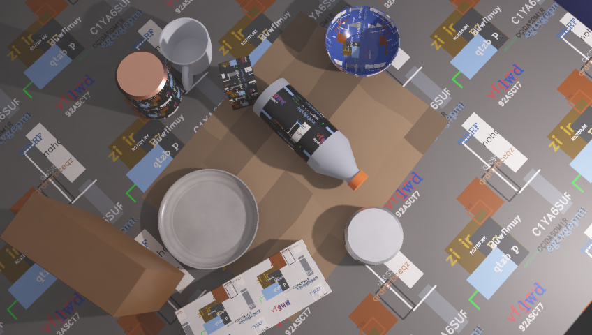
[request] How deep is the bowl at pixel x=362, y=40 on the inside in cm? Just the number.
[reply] 4.1
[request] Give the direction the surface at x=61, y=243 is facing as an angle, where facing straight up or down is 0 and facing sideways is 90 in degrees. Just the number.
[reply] 0
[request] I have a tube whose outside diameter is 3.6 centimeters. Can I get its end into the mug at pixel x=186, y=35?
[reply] Yes.
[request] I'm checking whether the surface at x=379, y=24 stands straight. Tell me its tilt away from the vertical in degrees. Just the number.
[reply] 37
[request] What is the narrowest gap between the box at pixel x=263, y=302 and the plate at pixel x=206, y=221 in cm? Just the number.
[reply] 2.1
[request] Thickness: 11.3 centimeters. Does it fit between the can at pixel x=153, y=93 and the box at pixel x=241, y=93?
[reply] No.
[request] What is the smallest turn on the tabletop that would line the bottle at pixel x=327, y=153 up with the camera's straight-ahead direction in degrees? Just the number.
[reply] 41
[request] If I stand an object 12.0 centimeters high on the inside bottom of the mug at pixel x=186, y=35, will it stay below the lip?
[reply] No.
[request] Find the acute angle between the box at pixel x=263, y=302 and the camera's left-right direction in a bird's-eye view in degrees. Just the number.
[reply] 30
